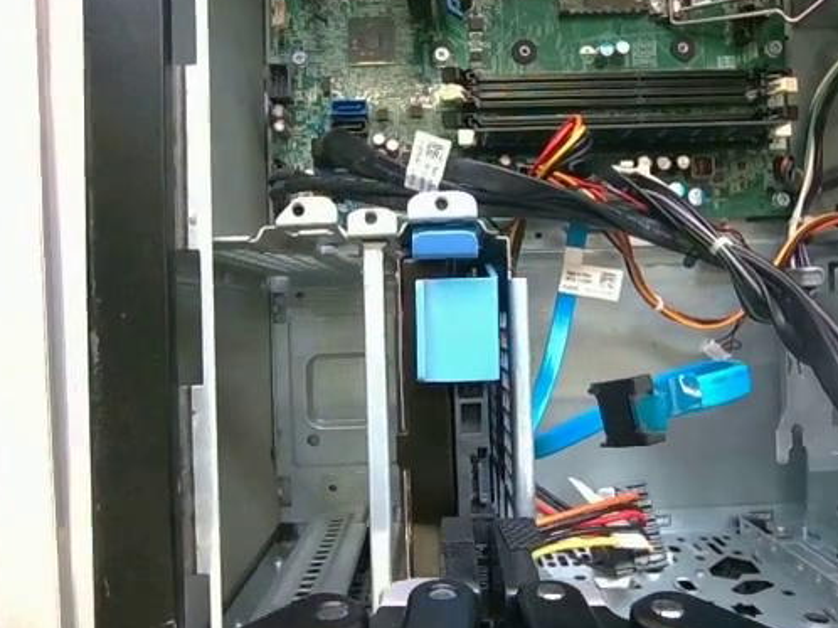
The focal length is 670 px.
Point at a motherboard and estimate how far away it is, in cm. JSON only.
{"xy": [473, 14], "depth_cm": 31.3}
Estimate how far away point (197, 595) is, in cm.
15.5
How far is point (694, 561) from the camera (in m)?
0.285
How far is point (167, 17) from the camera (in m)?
0.155
